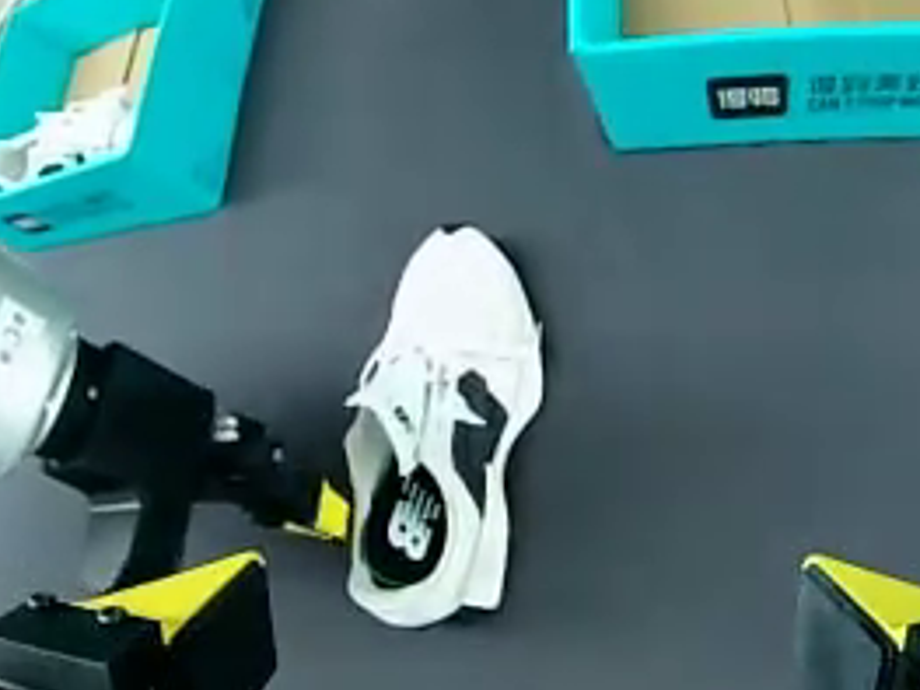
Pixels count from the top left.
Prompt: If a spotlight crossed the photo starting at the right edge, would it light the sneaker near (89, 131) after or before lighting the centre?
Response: After.

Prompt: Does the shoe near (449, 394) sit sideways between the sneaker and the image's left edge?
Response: No.

